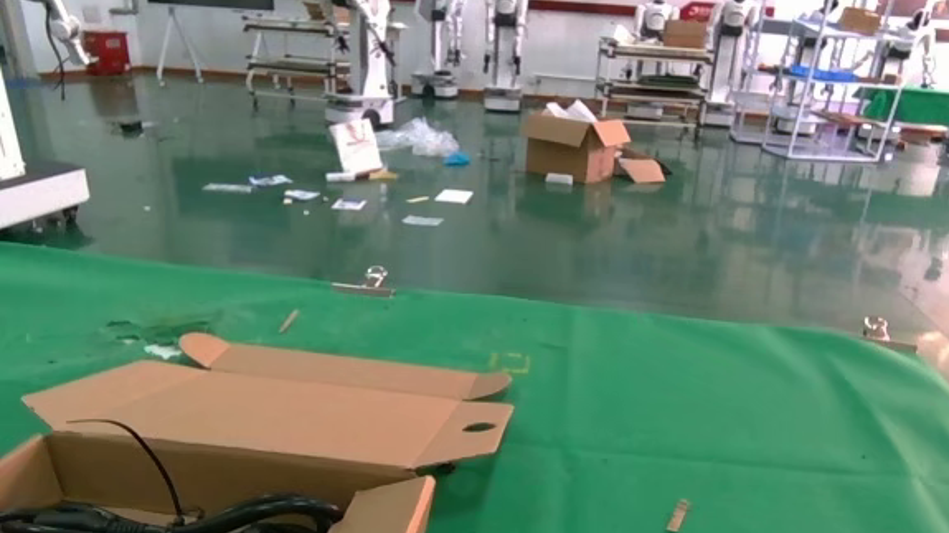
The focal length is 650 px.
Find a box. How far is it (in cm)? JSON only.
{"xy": [570, 147], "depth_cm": 401.4}
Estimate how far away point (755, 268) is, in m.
3.01
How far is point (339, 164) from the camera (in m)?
4.08
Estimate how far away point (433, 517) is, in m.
0.43
